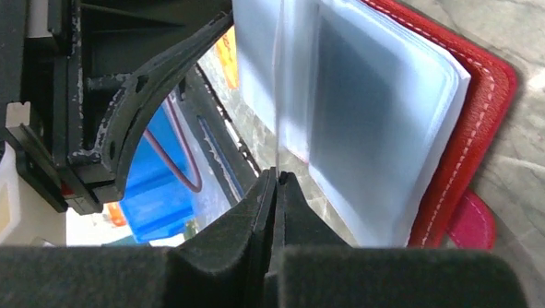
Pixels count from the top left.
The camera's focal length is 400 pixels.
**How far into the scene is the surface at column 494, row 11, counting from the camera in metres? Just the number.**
0.087

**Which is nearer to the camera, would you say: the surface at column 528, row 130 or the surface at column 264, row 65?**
surface at column 528, row 130

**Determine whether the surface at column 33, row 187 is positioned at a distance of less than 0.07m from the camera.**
no

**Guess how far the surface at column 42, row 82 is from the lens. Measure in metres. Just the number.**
0.166

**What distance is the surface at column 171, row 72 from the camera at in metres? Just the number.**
0.194

